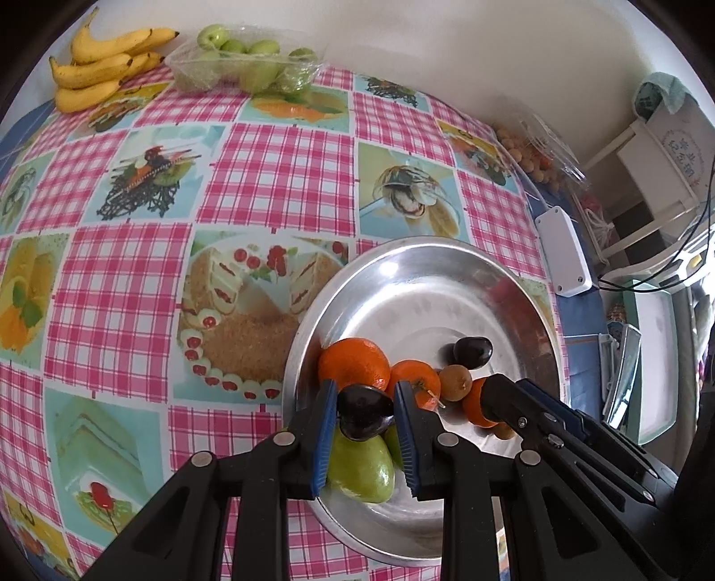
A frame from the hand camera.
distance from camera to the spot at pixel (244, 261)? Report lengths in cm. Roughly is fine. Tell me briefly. The estimated depth of the spot at pixel (244, 261) from the camera is 17 cm.
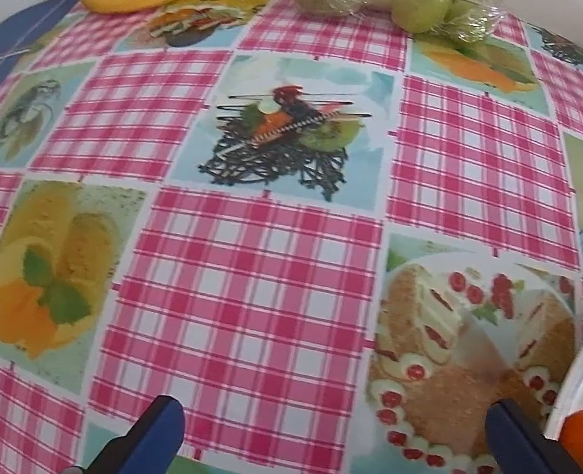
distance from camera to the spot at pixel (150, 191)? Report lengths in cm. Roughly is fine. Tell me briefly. The estimated depth of the spot at pixel (150, 191) from the camera is 20 cm.
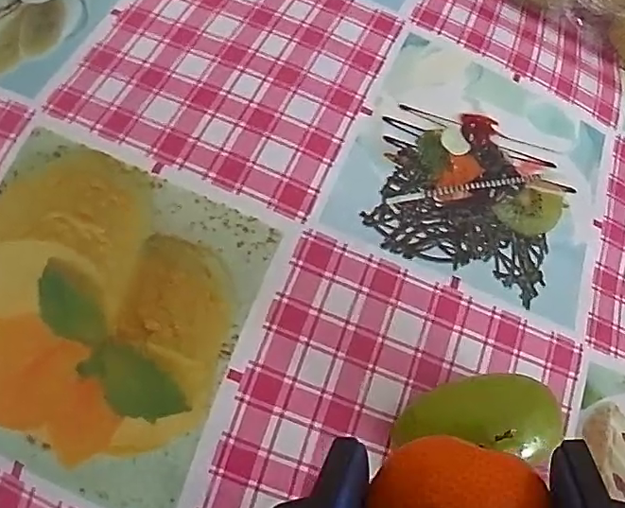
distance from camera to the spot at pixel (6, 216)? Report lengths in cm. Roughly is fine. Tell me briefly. The estimated depth of the spot at pixel (6, 216) from the camera is 20 cm.
